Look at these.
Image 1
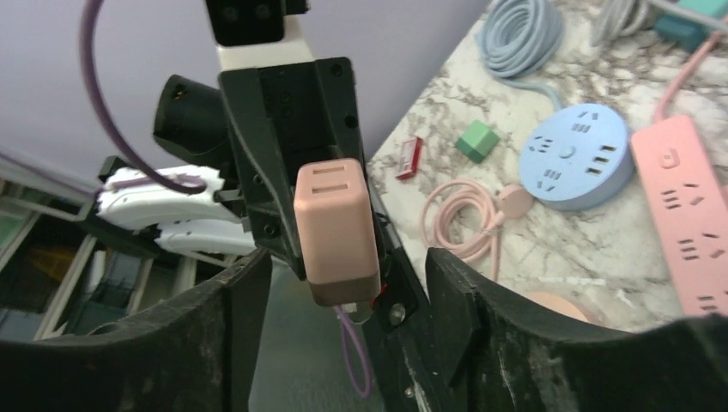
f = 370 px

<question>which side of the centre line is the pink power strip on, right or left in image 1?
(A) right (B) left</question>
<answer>A</answer>
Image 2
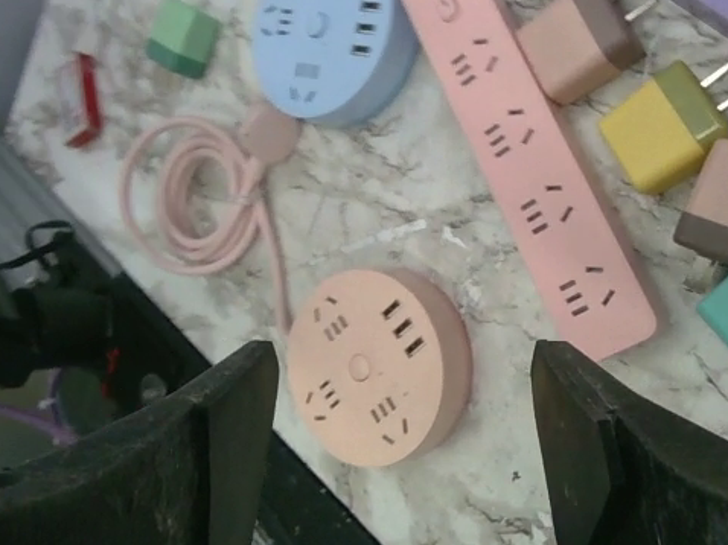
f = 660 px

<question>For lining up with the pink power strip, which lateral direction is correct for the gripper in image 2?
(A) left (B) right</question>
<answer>B</answer>
